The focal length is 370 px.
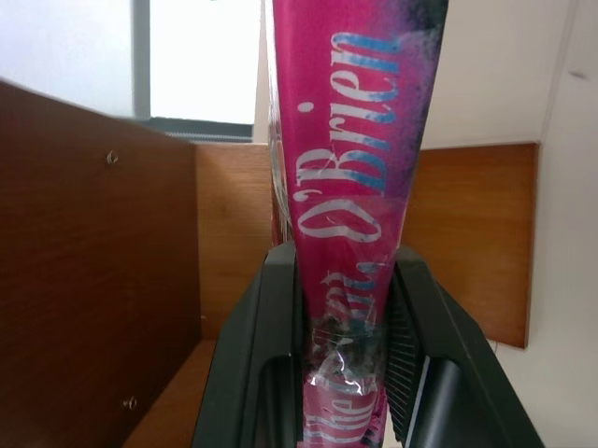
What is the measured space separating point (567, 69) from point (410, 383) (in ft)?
0.93

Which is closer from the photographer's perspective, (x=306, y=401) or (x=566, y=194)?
(x=306, y=401)

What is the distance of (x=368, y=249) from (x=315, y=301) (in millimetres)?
15

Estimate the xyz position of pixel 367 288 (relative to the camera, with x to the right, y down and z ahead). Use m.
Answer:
(0.012, 0.011, 0.066)

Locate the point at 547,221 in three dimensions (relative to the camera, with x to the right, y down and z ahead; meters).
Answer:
(0.183, -0.003, 0.268)

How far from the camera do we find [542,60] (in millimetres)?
259

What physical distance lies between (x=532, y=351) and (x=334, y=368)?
0.995ft

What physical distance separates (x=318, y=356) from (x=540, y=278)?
0.28 metres

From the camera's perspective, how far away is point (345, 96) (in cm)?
5.6

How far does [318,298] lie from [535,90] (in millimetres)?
283

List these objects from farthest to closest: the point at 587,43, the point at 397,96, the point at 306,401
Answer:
the point at 587,43 > the point at 306,401 > the point at 397,96

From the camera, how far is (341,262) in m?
0.06

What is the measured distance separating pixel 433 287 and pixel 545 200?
0.25 meters

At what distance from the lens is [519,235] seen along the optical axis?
28.1 cm

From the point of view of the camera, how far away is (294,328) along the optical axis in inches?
2.53

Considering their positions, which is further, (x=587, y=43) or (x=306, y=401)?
(x=587, y=43)

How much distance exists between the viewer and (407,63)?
55mm

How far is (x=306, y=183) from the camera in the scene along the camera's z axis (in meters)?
0.06

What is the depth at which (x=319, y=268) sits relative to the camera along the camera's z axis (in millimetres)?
65

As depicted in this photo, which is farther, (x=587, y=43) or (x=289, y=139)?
(x=587, y=43)

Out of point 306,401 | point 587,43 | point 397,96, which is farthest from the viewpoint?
point 587,43

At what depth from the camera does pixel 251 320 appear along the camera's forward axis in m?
0.07

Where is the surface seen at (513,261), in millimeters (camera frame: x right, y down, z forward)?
(170, 28, 288)
